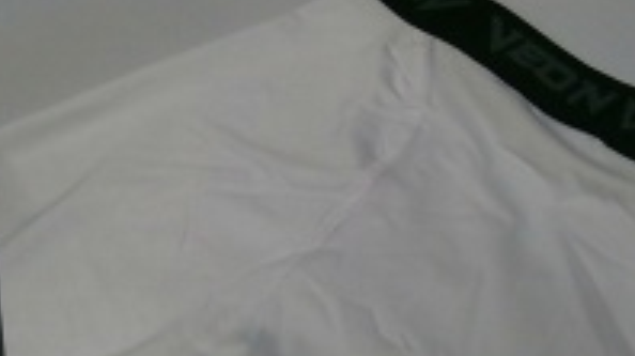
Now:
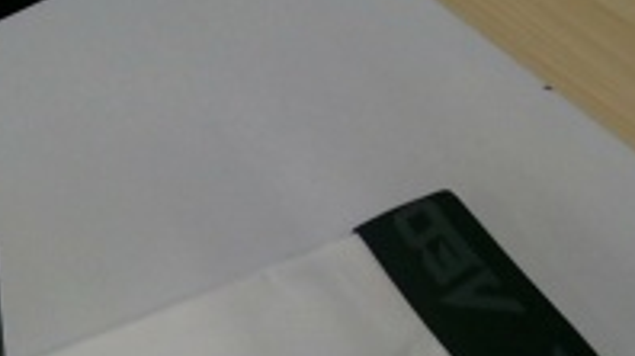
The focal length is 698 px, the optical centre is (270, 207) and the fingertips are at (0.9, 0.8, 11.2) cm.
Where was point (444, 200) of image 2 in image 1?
out of view
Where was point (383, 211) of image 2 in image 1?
out of view
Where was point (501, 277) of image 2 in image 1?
out of view
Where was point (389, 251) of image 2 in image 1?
out of view
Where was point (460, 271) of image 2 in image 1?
out of view
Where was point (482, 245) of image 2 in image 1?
out of view
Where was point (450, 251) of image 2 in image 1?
out of view
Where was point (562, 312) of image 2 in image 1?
[498, 1]
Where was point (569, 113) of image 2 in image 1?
out of view
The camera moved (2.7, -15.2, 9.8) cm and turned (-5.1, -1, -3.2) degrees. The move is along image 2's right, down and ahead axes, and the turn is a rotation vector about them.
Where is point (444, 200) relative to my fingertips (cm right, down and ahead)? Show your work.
Same point in image 1: out of view, so can't triangulate
Depth by eye ≈ 24.2 cm
Right of the camera = (x - centre x) * depth / focal length = (444 - 270) * 24.2 / 698 = 6.0 cm
Down from the camera = (y - centre y) * depth / focal length = (200 - 207) * 24.2 / 698 = -0.2 cm
Offset = (right, down, depth) - fingertips = (6.0, -0.2, 24.2) - (0.9, 0.8, 11.2) = (5.1, -1.0, 13.0) cm
Between the fingers? no
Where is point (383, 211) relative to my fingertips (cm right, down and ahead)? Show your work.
Same point in image 1: out of view, so can't triangulate
Depth by eye ≈ 25.9 cm
Right of the camera = (x - centre x) * depth / focal length = (383 - 270) * 25.9 / 698 = 4.2 cm
Down from the camera = (y - centre y) * depth / focal length = (211 - 207) * 25.9 / 698 = 0.1 cm
Offset = (right, down, depth) - fingertips = (4.2, 0.1, 25.9) - (0.9, 0.8, 11.2) = (3.3, -0.7, 14.7) cm
Between the fingers? no
